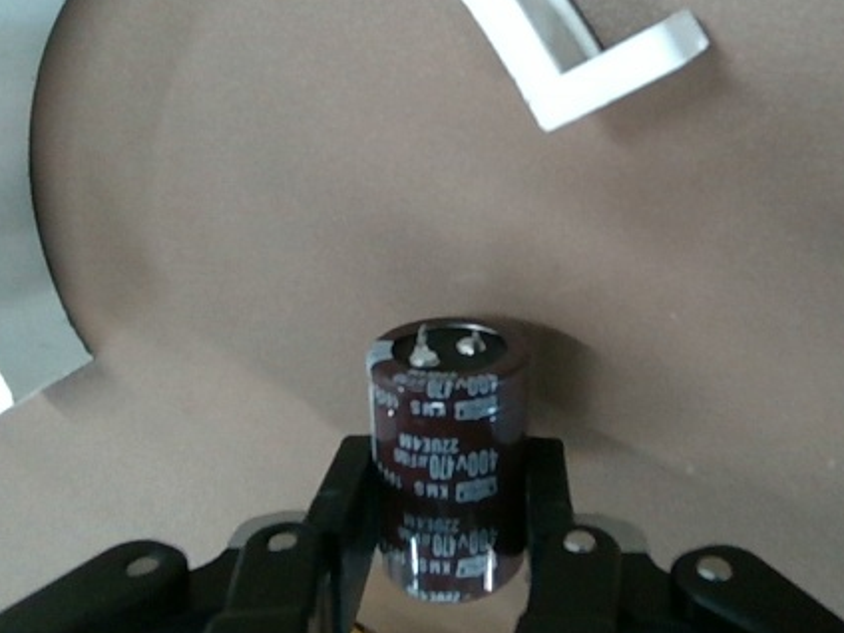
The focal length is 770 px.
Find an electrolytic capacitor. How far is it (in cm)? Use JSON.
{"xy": [446, 454], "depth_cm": 13.4}
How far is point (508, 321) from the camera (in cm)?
16.3
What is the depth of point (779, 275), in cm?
14.3
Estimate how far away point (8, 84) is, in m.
0.18
